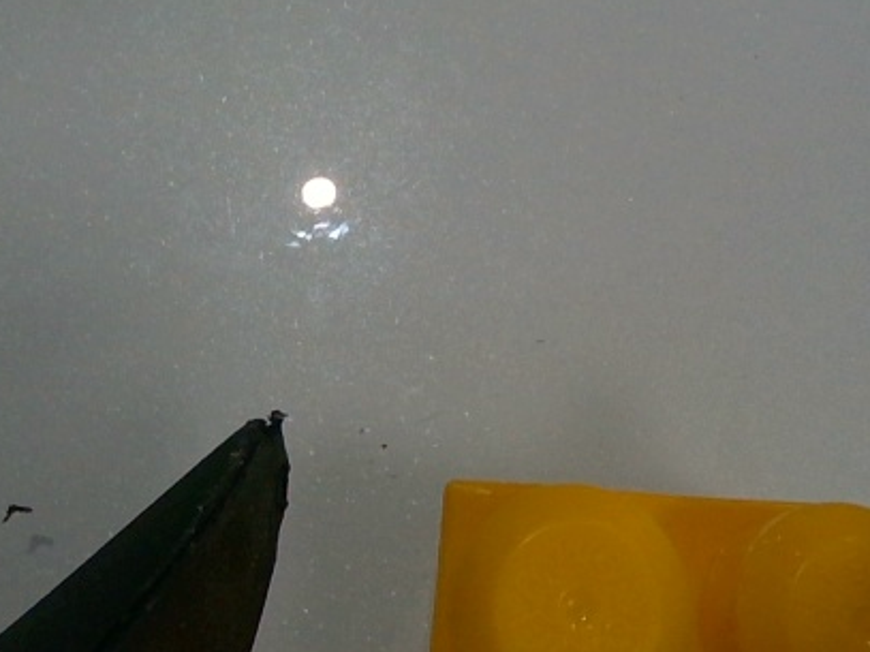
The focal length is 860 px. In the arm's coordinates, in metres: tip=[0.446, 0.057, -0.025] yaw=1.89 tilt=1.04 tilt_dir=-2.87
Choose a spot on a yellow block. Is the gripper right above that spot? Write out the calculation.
Yellow block: at (700, 610)
Going straight down, the gripper lands at: (543, 504)
Offset right in the picture ~ 0.013 m
Offset up in the picture ~ -0.021 m
Picture right, in the arm's axes = (cos(yaw), sin(yaw)) = (cos(1.89), sin(1.89)) = (-0.314, 0.949)
Picture up, in the arm's axes = (-sin(yaw), cos(yaw)) = (-0.949, -0.314)
Move = offset right * picture right + offset up * picture up = 0.013 * (-0.314, 0.949) + (-0.021) * (-0.949, -0.314) = (0.016, 0.019) m
Target = tip + move = (0.446, 0.057) + (0.016, 0.019) = (0.462, 0.076) m
Distance to move = sqrt(0.016**2 + 0.019**2) = 0.025 m
Lined up (within 0.02 m)? 0.025 >= 0.02, so no
